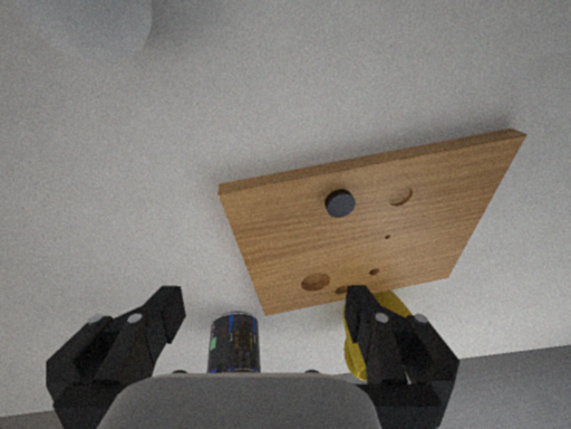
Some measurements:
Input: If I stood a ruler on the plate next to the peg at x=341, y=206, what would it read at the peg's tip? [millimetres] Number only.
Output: 6
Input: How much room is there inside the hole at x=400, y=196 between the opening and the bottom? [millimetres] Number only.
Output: 3
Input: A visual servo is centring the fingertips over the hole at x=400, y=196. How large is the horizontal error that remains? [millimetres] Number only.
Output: 105
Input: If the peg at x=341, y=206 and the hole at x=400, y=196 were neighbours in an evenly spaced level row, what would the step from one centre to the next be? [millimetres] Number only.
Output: 48
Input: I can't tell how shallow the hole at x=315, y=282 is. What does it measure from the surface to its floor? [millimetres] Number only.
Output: 9
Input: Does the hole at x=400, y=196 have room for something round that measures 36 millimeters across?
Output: nope
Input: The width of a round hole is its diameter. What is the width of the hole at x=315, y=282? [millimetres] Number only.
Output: 29
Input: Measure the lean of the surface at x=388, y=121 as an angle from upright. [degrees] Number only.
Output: 90
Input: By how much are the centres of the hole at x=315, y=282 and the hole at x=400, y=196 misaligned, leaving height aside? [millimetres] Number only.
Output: 110
